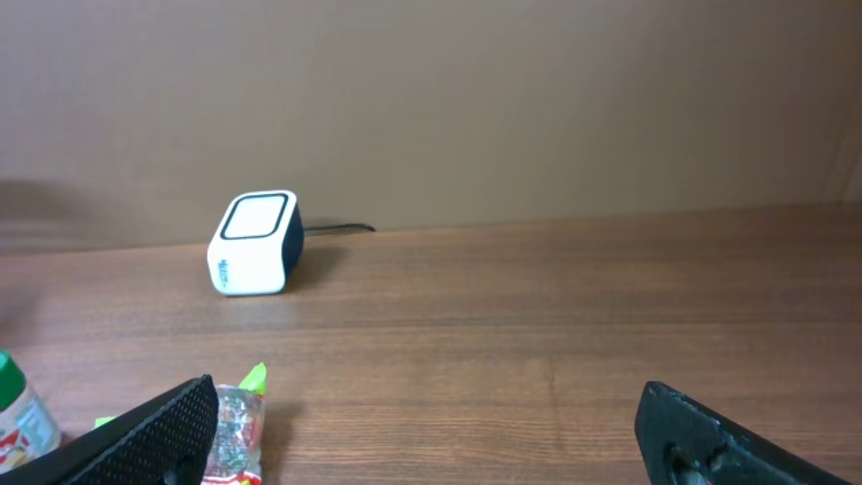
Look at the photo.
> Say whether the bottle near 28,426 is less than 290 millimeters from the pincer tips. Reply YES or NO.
NO
